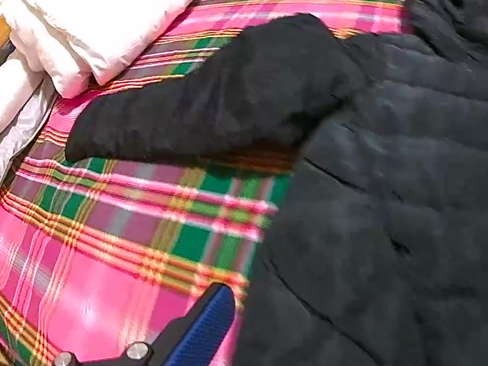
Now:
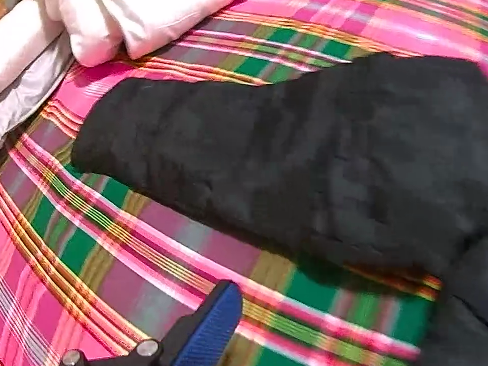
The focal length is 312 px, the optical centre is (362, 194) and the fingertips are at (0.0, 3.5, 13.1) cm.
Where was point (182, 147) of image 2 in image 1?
[136, 123]
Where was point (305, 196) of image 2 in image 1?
[205, 125]
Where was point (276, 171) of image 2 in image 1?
[189, 118]
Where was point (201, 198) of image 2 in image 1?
[148, 146]
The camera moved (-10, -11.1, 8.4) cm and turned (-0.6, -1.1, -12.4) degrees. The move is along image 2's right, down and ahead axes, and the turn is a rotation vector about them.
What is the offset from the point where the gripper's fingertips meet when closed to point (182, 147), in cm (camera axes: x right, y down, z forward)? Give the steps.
In image 1: (136, 123)
Lens distortion: too large to triangulate
Estimated depth ≈ 22.6 cm
Right of the camera ≈ -15.0 cm
Down from the camera ≈ -3.9 cm
From the fingertips = (right, down, depth) - fingertips = (-15.0, -3.9, 22.6) - (0.0, 3.5, 13.1) = (-15.0, -7.4, 9.5) cm
Would the fingertips close on that exact spot? no
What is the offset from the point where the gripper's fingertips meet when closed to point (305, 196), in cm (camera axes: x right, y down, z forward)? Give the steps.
In image 1: (205, 125)
Lens distortion: too large to triangulate
Estimated depth ≈ 20.0 cm
Right of the camera = (x - centre x) * depth / focal length = (305 - 362) * 20.0 / 312 = -3.7 cm
Down from the camera = (y - centre y) * depth / focal length = (196 - 194) * 20.0 / 312 = 0.1 cm
From the fingertips = (right, down, depth) - fingertips = (-3.7, 0.1, 20.0) - (0.0, 3.5, 13.1) = (-3.7, -3.4, 6.9) cm
Would the fingertips close on that exact spot? no
